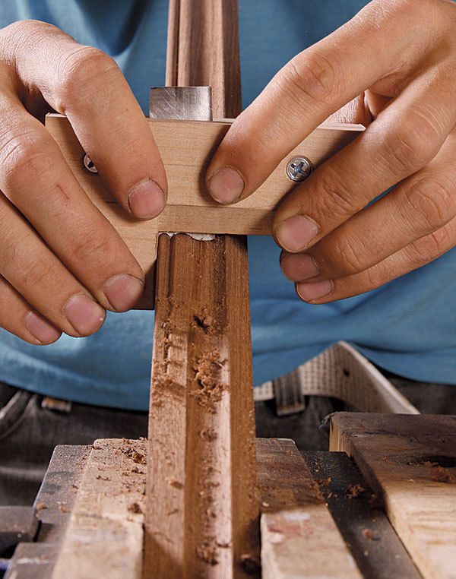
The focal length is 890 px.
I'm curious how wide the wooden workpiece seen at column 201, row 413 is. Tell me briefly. About 3.0 centimetres, judging by the image.
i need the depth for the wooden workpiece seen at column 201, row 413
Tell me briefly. 26.9 centimetres or so.
